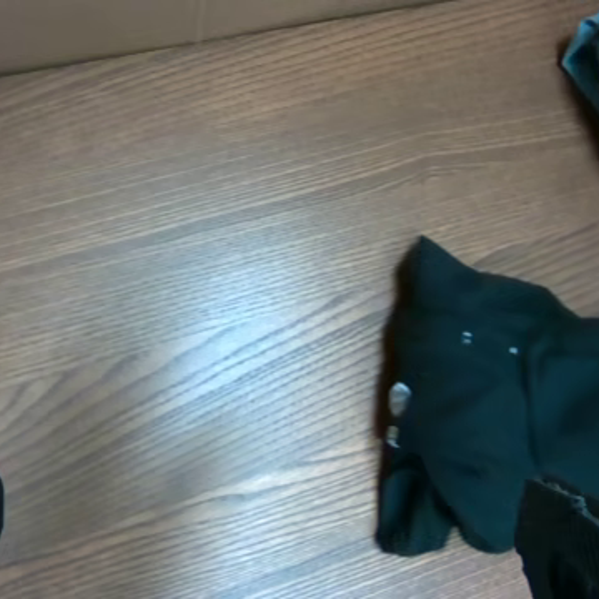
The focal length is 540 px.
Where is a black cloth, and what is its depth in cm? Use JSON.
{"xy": [511, 366], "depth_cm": 41.0}
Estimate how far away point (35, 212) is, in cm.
43.6
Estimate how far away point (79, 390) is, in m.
0.416
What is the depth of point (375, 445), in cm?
44.6
